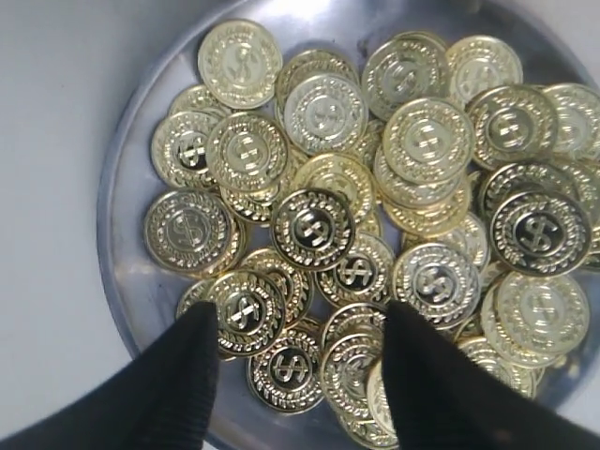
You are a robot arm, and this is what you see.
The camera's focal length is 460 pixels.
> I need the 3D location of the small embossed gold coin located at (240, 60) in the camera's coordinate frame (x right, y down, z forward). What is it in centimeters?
[-2.4, -5.9, 18.8]
